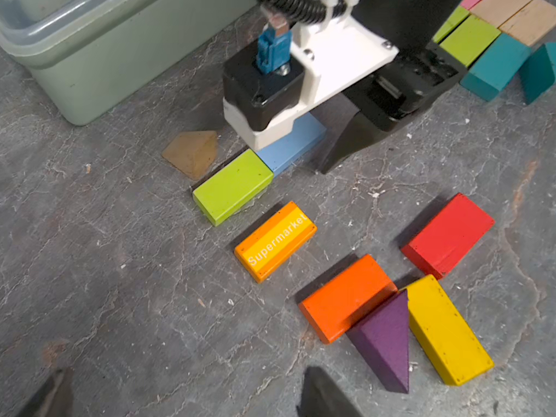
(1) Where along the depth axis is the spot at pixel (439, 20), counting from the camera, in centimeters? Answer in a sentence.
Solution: The estimated depth of the spot at pixel (439, 20) from the camera is 21.6 cm.
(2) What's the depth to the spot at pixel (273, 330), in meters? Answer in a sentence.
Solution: In this image, the depth of the spot at pixel (273, 330) is roughly 0.273 m.
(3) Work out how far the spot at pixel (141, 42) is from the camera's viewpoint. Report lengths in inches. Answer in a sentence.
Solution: The range from the camera to the spot at pixel (141, 42) is 10.9 in.
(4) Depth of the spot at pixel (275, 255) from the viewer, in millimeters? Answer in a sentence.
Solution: In camera coordinates, the spot at pixel (275, 255) has a depth of 278 mm.
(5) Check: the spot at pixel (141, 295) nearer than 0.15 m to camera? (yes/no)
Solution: no
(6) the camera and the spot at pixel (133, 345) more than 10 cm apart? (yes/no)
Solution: yes
